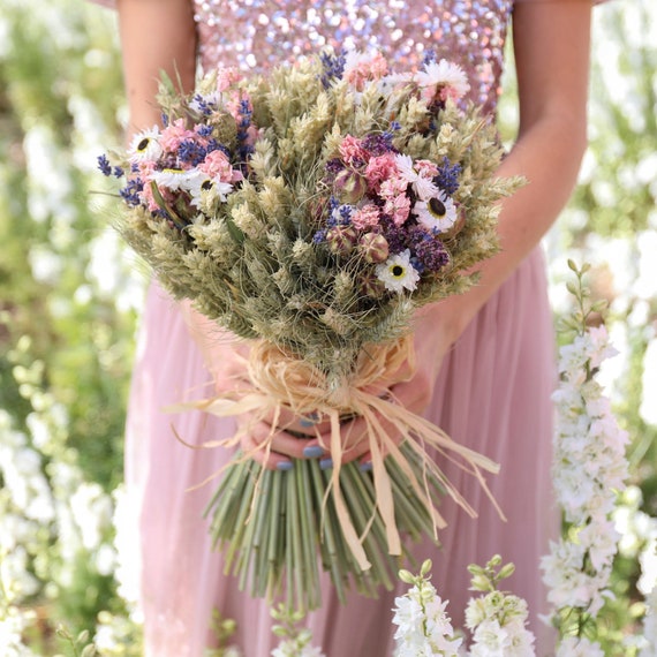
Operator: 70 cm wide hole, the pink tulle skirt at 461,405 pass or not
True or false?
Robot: True
